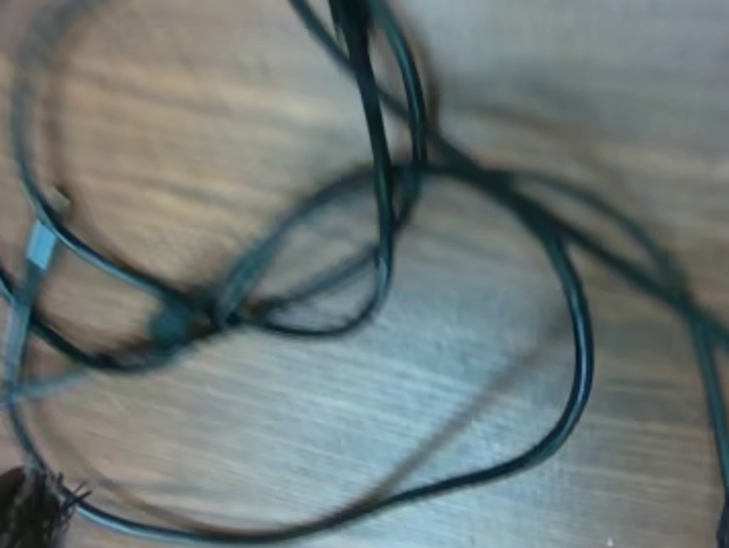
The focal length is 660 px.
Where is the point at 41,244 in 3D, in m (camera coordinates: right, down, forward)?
(-0.118, -0.011, 0.249)

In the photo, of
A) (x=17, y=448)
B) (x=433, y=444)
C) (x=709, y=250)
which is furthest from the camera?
(x=17, y=448)

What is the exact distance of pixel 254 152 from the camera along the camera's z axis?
0.22 m

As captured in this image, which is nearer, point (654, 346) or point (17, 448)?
point (654, 346)

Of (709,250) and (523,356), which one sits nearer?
(709,250)

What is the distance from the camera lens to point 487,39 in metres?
0.19

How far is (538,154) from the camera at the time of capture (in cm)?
19.8

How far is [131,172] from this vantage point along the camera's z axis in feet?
0.76

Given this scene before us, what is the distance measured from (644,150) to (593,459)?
10.8 centimetres

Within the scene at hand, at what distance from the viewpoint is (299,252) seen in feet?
0.75

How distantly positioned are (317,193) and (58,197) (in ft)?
0.32

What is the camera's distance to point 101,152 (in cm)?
23.3

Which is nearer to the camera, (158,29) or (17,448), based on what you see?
(158,29)

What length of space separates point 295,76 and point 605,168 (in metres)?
0.10

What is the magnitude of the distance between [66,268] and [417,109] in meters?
0.15

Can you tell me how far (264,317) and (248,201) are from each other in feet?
0.14

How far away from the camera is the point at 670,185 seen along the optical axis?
192mm

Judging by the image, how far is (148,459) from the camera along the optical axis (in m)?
0.28

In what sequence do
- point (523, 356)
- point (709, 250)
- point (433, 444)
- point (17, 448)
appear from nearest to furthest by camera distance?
point (709, 250) < point (523, 356) < point (433, 444) < point (17, 448)

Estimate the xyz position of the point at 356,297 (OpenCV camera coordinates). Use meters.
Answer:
(-0.002, 0.008, 0.229)

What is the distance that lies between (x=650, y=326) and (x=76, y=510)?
0.25 m

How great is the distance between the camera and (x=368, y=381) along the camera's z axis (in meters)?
0.24

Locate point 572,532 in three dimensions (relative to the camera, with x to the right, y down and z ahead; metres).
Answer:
(0.077, 0.095, 0.241)
